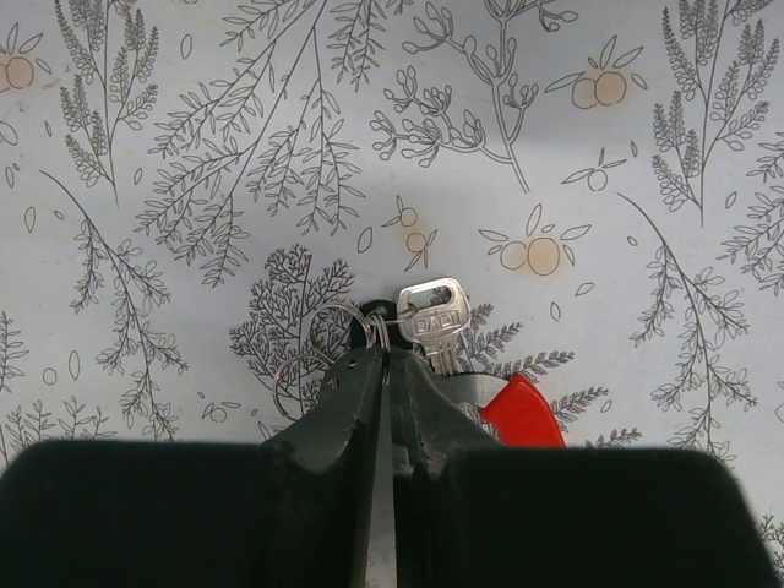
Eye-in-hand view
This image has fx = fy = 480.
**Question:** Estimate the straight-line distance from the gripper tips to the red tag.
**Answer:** ~5.5 cm

